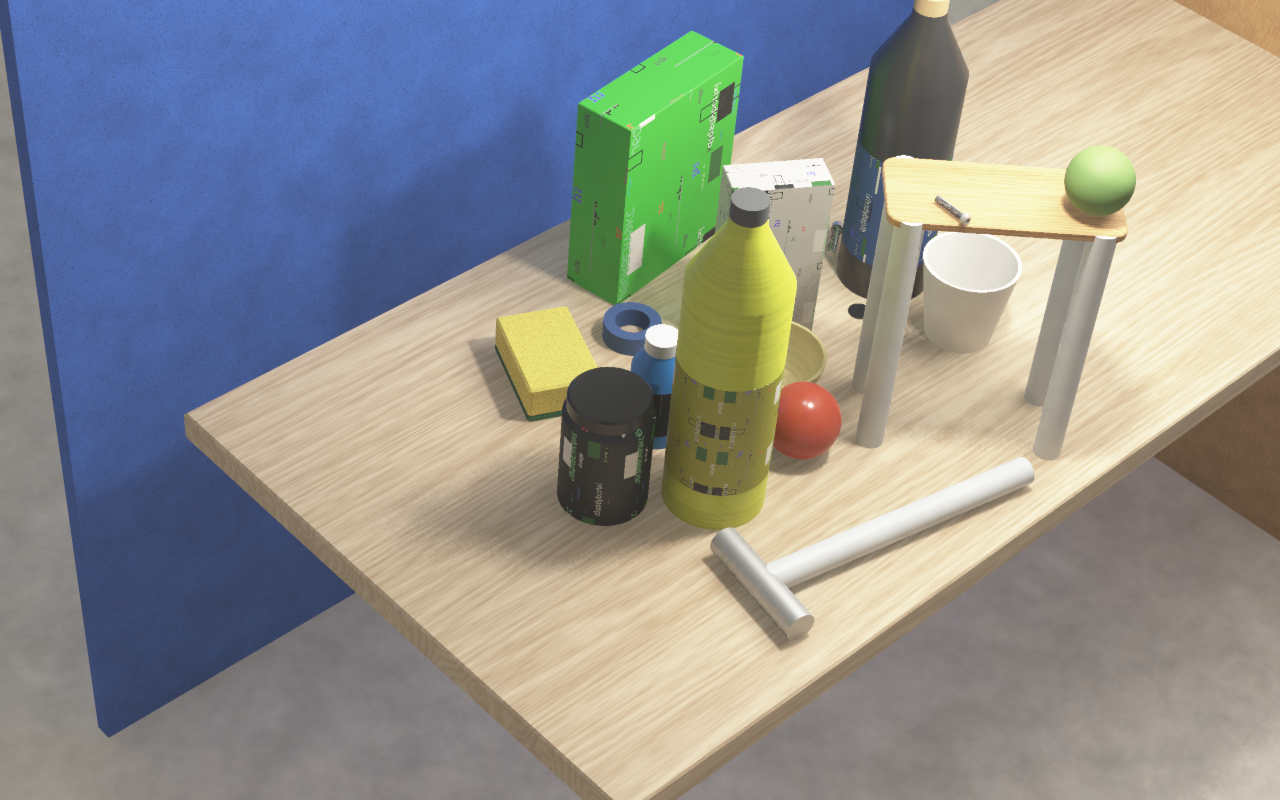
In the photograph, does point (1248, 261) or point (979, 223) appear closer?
point (979, 223)

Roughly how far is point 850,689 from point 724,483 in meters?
0.787

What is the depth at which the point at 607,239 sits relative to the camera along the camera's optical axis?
2039 mm

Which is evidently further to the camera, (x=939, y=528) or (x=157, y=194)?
(x=157, y=194)

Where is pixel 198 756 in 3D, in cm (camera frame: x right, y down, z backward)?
(-47.5, 38.4, -242.4)

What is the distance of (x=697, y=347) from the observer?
5.760ft

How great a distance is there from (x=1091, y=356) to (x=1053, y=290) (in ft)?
0.523

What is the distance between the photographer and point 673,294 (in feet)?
6.888

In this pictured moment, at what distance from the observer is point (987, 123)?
234.5cm

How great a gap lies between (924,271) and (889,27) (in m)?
0.813

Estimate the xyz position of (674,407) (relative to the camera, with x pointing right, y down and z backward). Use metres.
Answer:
(0.028, 0.006, -1.822)

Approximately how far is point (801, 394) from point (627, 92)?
12.44 inches

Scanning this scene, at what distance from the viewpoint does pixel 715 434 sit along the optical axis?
1802 mm

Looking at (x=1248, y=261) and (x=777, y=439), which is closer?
(x=777, y=439)

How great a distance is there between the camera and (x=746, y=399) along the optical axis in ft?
5.833

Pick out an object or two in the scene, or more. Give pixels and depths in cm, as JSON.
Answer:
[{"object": "box", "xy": [651, 165], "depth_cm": 200.5}, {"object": "bottle", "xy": [728, 370], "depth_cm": 175.6}]

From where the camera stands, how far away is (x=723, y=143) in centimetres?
209.6

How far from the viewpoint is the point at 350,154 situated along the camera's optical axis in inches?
86.69
